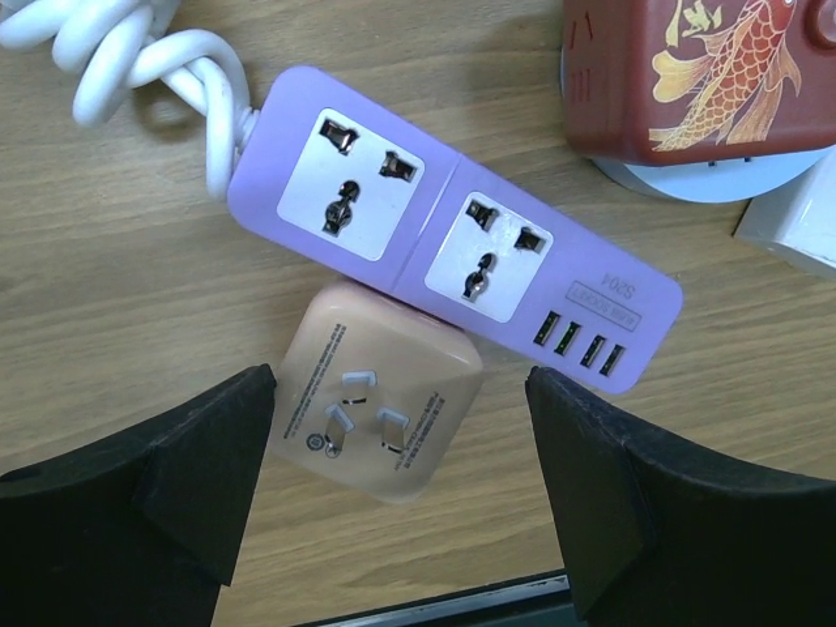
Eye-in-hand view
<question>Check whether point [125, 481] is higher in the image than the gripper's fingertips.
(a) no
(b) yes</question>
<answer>(a)</answer>
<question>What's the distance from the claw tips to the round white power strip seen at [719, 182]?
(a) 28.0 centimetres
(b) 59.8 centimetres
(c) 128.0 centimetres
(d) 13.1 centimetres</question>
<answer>(d)</answer>
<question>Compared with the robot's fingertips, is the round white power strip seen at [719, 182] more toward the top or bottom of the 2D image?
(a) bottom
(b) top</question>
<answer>(b)</answer>
